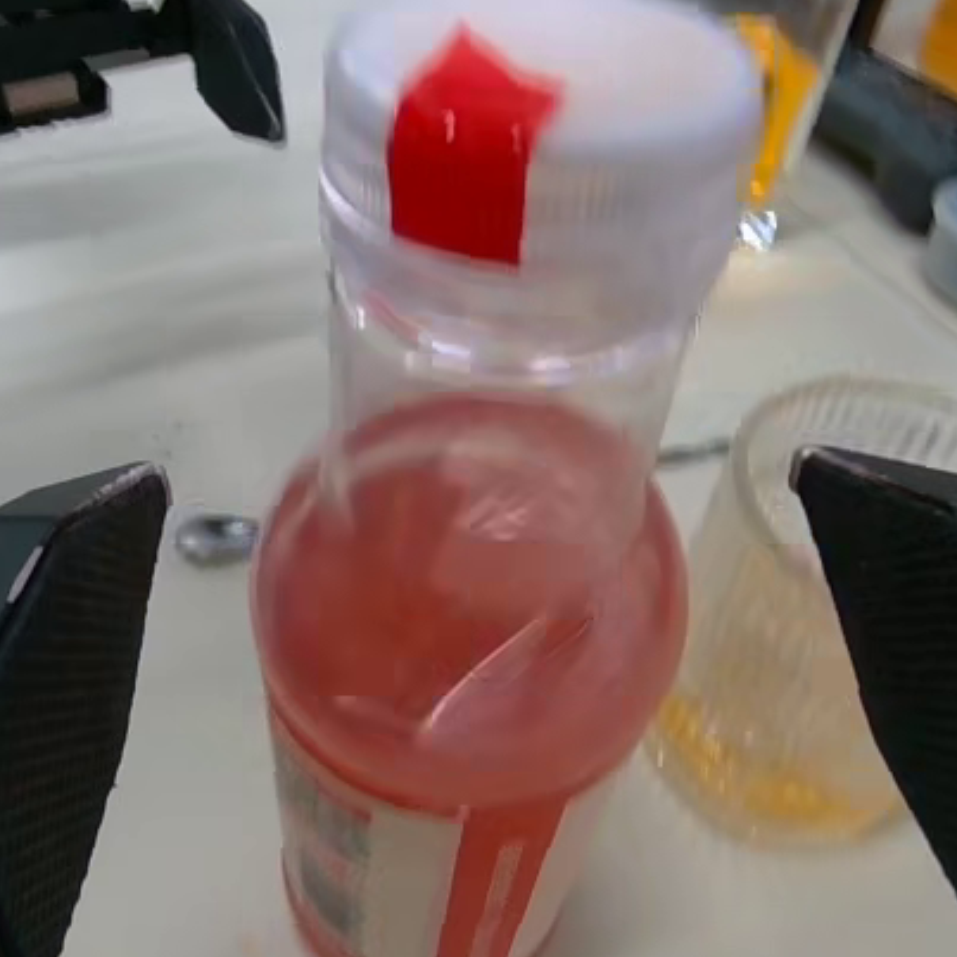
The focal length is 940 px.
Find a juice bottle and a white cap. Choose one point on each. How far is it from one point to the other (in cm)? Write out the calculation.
Juice bottle: at (540, 150), depth ≈ 6.0 cm
White cap: at (549, 98), depth ≈ 6.3 cm
Gap in the image plane ≈ 0.4 cm
Depth gap = 6.3 - 6.0 = 0.3 cm
Total distance = √(gap in the image plane² + depth gap²) = √(0.4² + 0.3²) = 0.5 cm
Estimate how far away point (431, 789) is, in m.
0.119
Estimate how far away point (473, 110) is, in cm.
6.1
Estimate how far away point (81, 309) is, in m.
0.356
